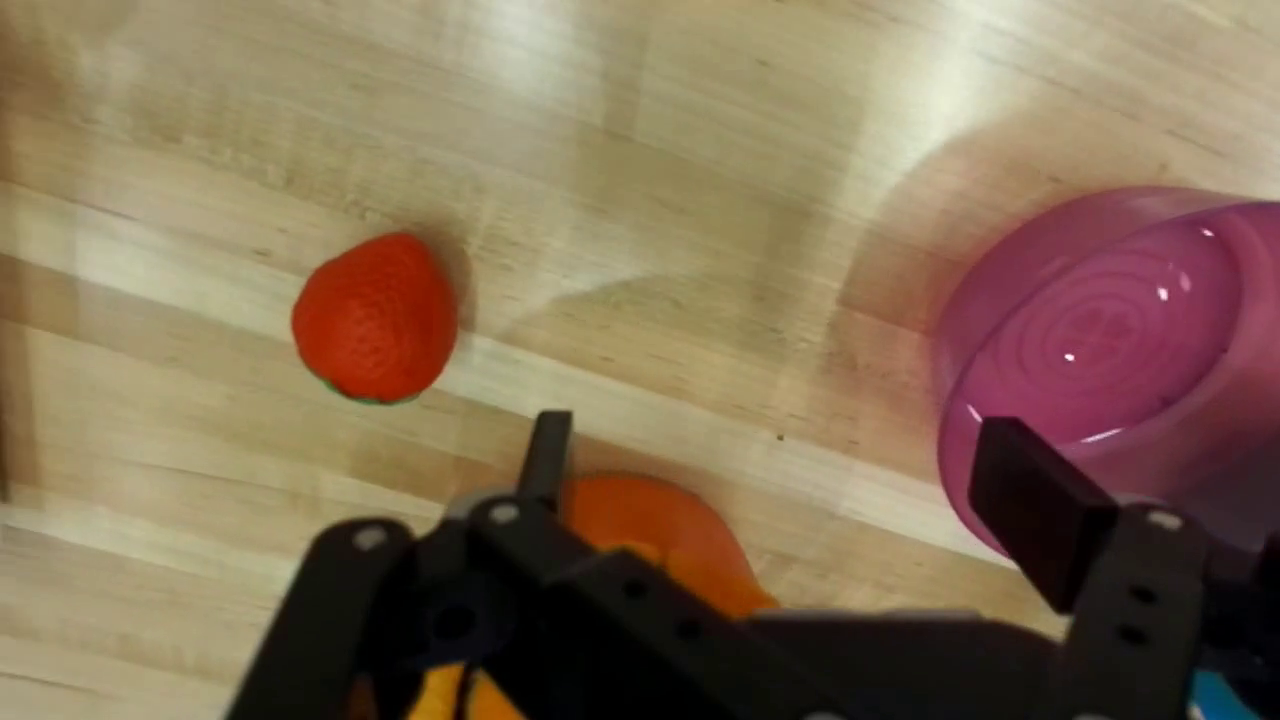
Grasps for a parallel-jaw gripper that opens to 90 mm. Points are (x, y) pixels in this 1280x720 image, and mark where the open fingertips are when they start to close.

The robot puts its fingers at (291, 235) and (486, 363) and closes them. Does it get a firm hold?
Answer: Yes

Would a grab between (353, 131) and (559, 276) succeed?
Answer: No

